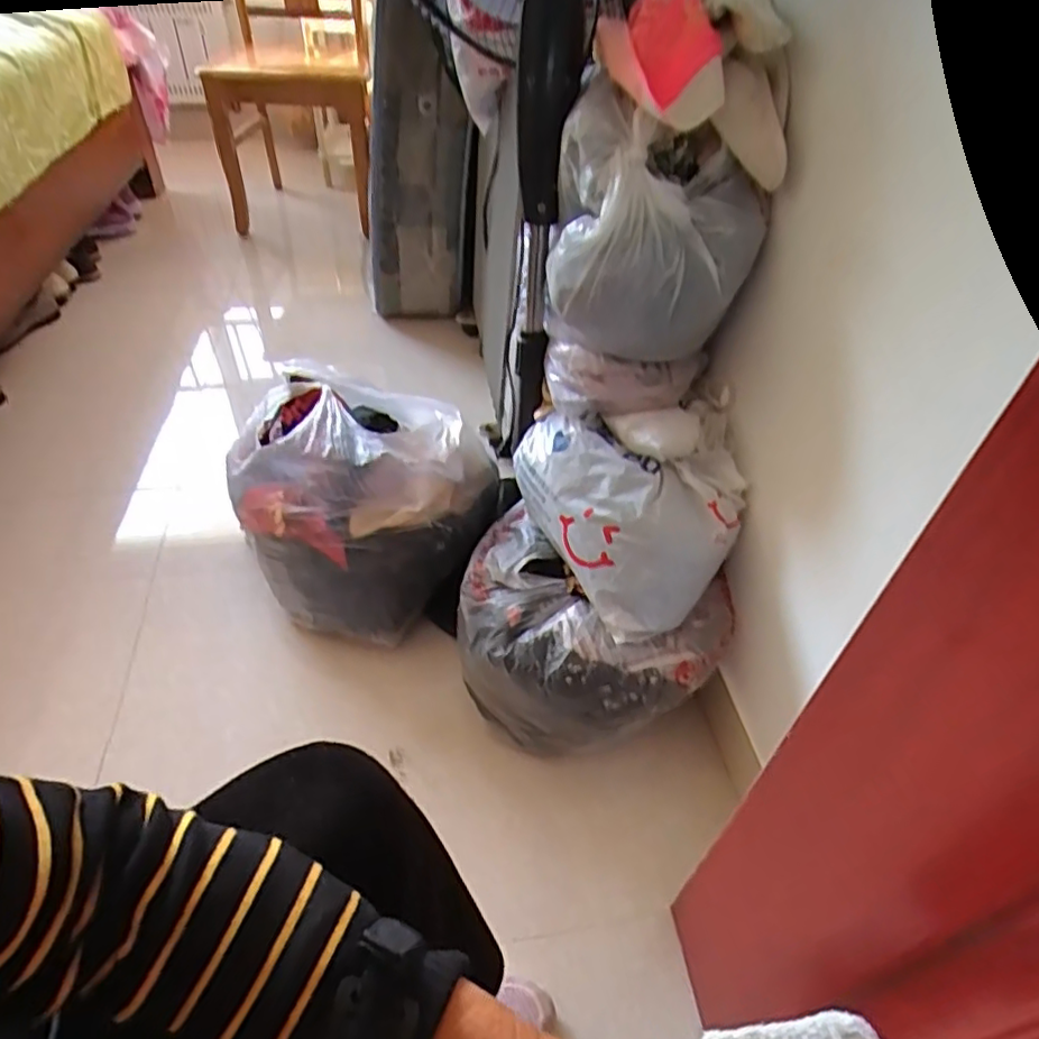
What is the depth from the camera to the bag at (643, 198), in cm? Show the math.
Edges: (600, 71), (602, 354)
True size across the line of sight ≈ 30.5 cm
Apparent size = √((602 − 600)² + (354 − 71)²) = 283 px
Focal length ≈ 690 px
Depth = focal length × true size / apparent size = 690 × 30.5 / 283 = 74.4 cm
